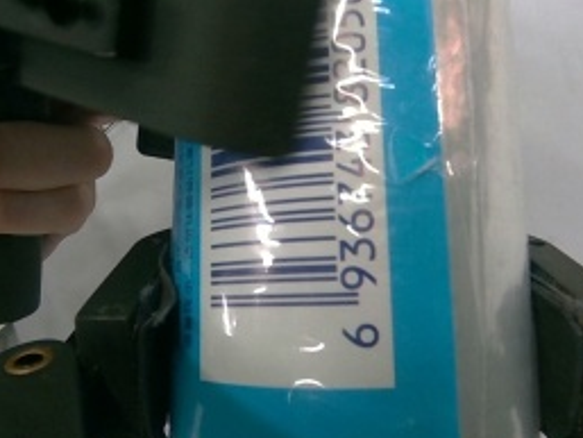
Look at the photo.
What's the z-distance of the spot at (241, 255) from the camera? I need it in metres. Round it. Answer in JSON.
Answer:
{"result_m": 0.07}
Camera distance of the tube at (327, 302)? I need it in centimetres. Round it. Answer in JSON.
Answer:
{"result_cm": 6}
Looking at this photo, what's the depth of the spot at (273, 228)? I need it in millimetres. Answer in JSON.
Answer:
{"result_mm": 66}
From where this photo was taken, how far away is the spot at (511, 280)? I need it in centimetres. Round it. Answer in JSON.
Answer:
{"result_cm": 7}
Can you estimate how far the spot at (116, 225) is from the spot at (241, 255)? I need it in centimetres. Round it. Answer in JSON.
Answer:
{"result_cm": 21}
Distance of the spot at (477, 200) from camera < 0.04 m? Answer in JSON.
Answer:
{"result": false}
